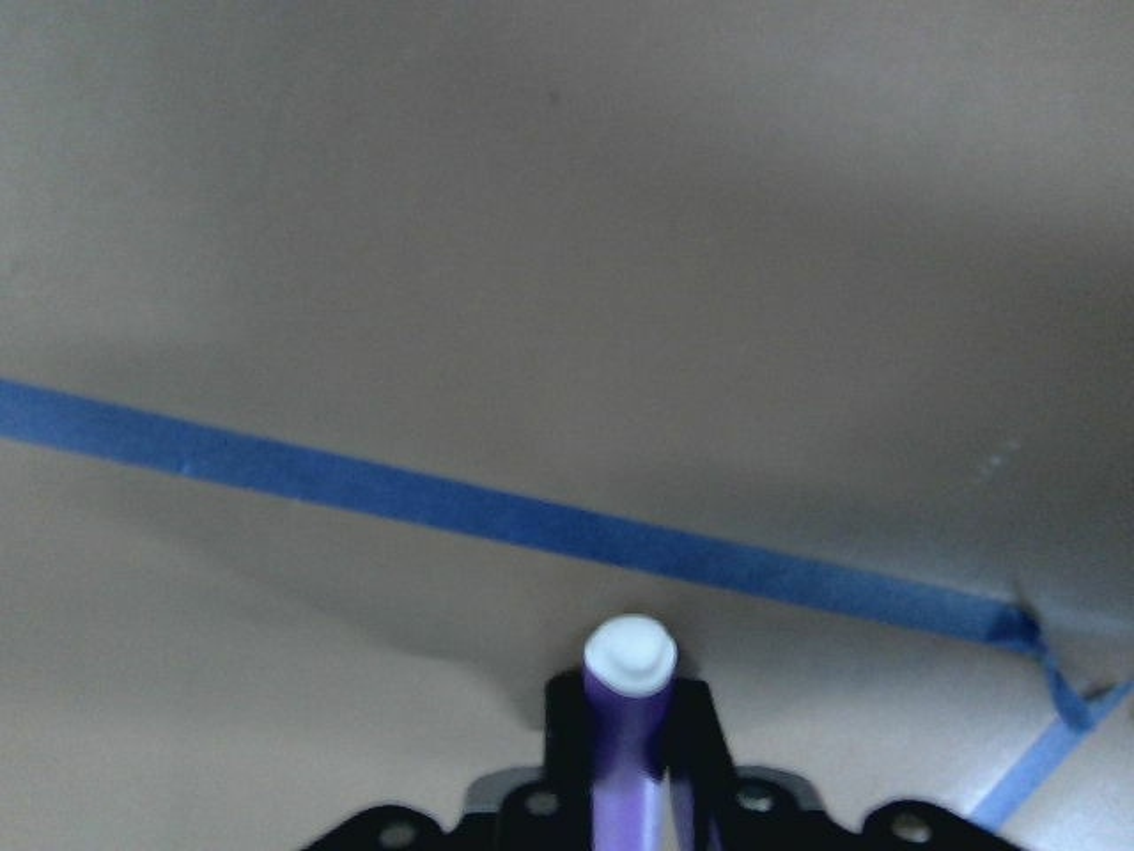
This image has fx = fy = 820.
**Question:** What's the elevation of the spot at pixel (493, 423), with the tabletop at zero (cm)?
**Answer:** Relative to the tabletop, the height of the spot at pixel (493, 423) is 0.0 centimetres.

